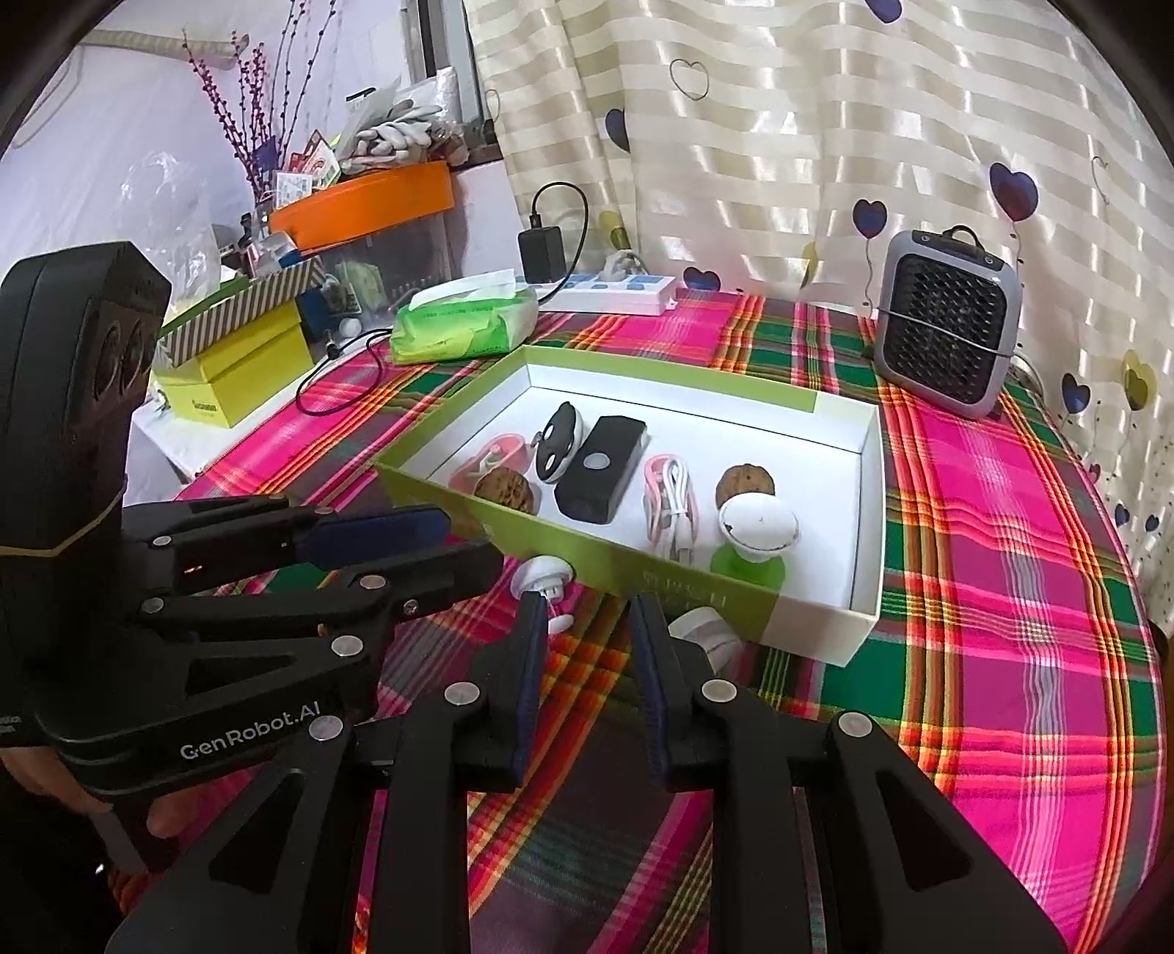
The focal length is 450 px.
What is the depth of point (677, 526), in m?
0.193
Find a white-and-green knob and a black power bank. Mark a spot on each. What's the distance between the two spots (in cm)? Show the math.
White-and-green knob: at (756, 525), depth ≈ 16.5 cm
Black power bank: at (599, 478), depth ≈ 21.5 cm
Difference in the image plane ≈ 6.3 cm
Depth difference = 21.5 - 16.5 = 5.0 cm
Distance = √(difference in the image plane² + depth difference²) = √(6.3² + 5.0²) = 8.0 cm
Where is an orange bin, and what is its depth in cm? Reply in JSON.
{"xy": [367, 202], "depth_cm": 42.0}
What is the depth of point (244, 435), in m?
0.366
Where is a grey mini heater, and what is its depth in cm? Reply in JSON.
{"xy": [947, 323], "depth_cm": 23.6}
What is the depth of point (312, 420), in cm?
35.6
